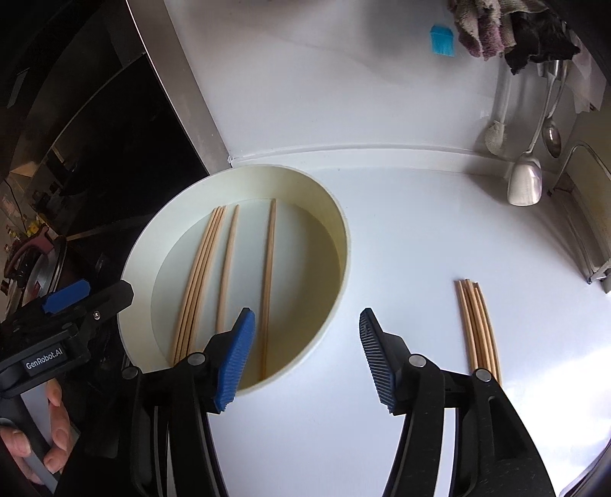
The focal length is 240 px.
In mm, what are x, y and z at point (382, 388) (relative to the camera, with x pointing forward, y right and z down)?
(78, 29, 49)

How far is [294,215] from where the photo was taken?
0.301 m

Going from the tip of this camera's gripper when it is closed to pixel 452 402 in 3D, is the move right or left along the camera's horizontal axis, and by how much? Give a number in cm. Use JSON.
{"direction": "right", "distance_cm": 5.1}

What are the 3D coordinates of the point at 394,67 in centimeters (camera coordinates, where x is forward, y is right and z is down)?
(22.2, 12.0, -26.2)

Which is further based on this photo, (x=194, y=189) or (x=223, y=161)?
(x=223, y=161)

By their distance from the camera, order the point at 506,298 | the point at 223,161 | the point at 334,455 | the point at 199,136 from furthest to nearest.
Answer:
the point at 223,161
the point at 199,136
the point at 506,298
the point at 334,455

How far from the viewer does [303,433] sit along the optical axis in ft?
0.617

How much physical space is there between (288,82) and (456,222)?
0.312m

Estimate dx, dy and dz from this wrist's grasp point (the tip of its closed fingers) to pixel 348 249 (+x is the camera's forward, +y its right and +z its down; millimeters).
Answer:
(65, 34, -45)

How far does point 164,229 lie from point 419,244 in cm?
35.5

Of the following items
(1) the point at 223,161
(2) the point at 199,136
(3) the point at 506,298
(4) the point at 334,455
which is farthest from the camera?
(1) the point at 223,161

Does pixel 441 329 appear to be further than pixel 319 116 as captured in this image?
No

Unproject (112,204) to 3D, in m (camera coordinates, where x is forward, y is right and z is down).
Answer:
(0.382, -0.433, -0.124)

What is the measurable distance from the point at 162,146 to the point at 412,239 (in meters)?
0.379

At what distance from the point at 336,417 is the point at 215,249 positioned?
0.247 m

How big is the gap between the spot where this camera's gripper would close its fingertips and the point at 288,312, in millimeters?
109

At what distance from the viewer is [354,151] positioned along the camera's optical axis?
1.140 ft

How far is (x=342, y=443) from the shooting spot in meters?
0.176

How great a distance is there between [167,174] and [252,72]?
8.18 inches

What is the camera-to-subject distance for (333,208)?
0.758 feet

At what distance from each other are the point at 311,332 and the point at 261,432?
12.3 cm

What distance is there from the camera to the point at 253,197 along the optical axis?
12.93 inches

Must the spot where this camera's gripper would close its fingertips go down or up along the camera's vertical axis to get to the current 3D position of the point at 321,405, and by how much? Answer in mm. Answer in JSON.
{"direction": "down", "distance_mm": 108}

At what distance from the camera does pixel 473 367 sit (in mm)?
184

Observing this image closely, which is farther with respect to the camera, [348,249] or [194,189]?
[194,189]

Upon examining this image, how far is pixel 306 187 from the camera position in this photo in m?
0.270

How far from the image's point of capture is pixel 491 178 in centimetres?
31.6
